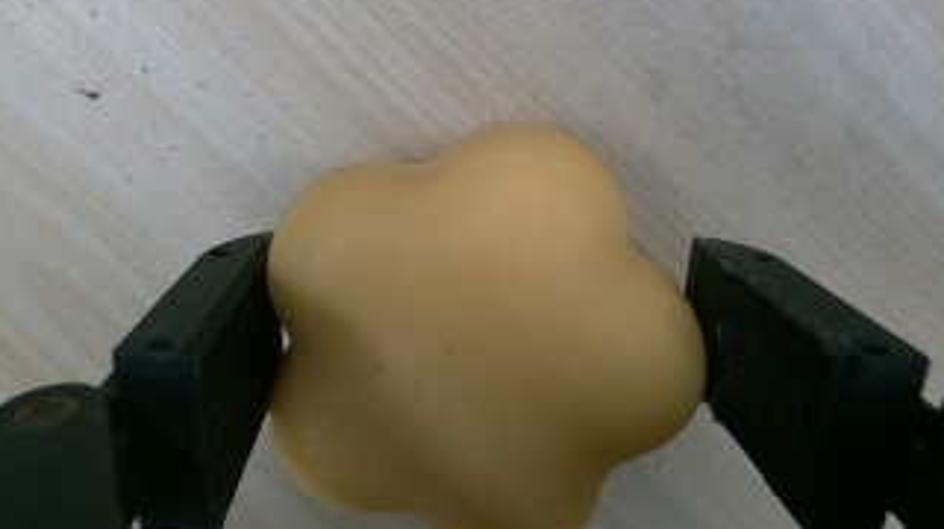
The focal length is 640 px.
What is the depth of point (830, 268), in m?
0.115
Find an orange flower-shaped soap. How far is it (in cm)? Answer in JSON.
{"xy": [492, 368], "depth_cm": 7.0}
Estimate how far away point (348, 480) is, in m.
0.077
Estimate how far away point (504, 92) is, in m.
0.112
